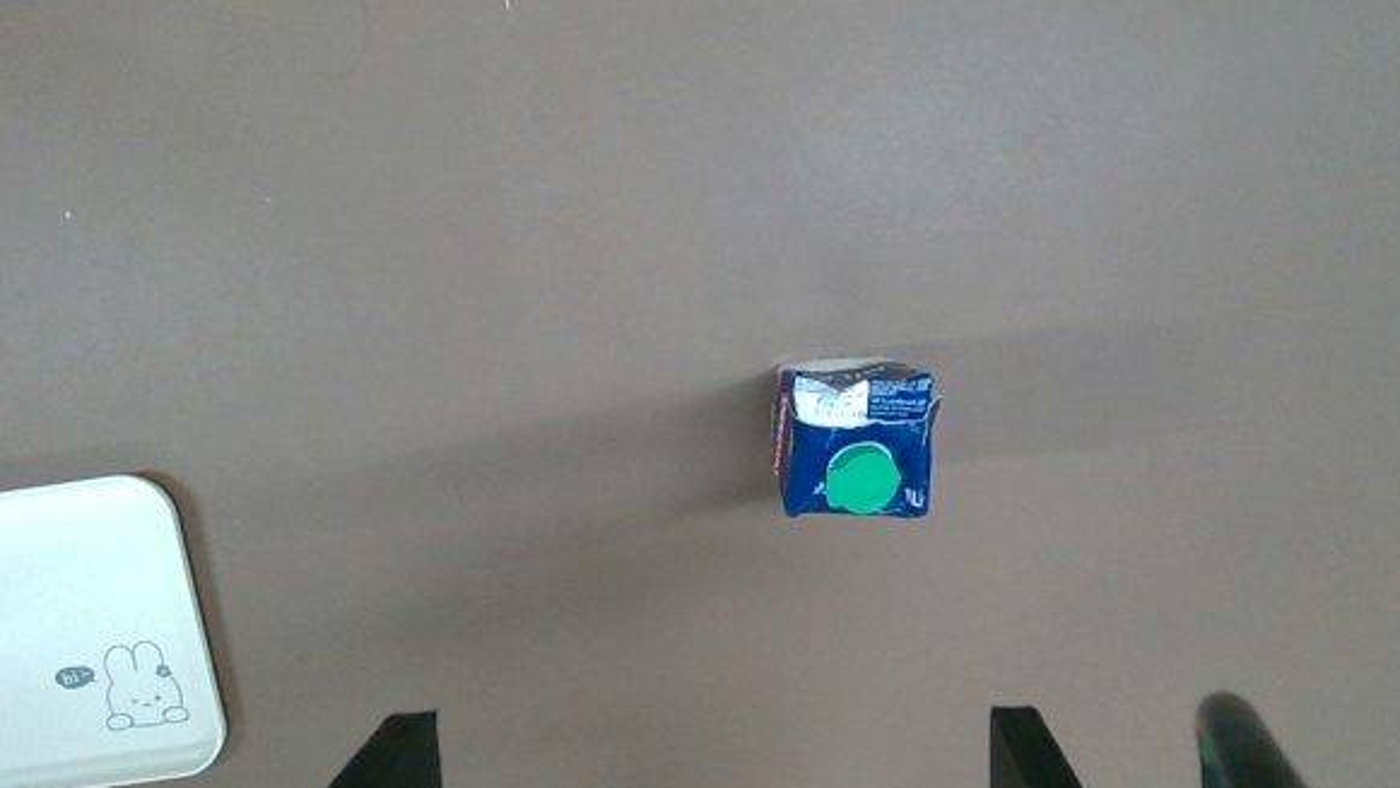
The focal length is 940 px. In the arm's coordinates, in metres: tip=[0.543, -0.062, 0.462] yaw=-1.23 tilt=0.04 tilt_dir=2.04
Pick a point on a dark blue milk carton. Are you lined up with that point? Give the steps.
Dark blue milk carton: pixel (854, 418)
Spot straight below the gripper: (781, 389)
Error right in the picture ≈ 0.039 m
Error up in the picture ≈ 0.013 m (as if seen from straight overhead; perspective puts the point's pixel below the landing spot)
Picture right, in the arm's axes = (cos(yaw), sin(yaw)) = (cos(-1.23), sin(-1.23)) = (0.334, -0.942)
Picture up, in the arm's axes = (-sin(yaw), cos(yaw)) = (0.942, 0.334)
Move = error right · picture right + error up · picture up = 0.039 · (0.334, -0.942) + 0.013 · (0.942, 0.334) = (0.025, -0.032) m
Target = tip + move = (0.543, -0.062) + (0.025, -0.032) = (0.568, -0.094) m
Distance to move = √(0.025² + (-0.032)²) = 0.041 m
Lined up (within 0.02 m)? 0.041 ≥ 0.02, so no
